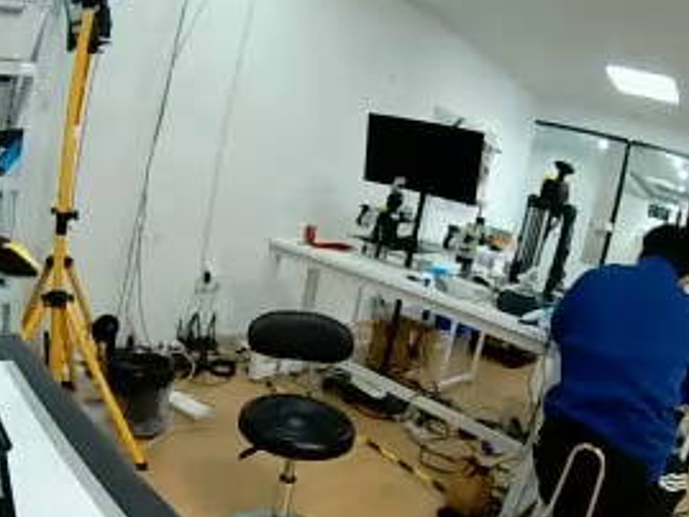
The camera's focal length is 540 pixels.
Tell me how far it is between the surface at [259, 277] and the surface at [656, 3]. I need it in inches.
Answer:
~120.5 in
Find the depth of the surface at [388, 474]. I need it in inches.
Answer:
~81.8 in
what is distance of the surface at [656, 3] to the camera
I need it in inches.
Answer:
~103.7 in
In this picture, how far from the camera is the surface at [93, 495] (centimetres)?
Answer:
~43.0 cm
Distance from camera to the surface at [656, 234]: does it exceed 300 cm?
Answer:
Nope
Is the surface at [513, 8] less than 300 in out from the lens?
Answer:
Yep
